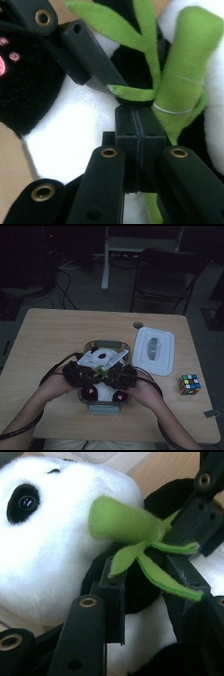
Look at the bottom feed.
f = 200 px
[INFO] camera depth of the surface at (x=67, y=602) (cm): 9.5
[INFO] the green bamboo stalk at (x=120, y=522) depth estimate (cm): 8.3
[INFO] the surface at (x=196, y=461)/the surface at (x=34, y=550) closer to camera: surface at (x=34, y=550)
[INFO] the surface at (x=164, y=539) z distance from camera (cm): 9.2
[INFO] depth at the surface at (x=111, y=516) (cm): 8.0
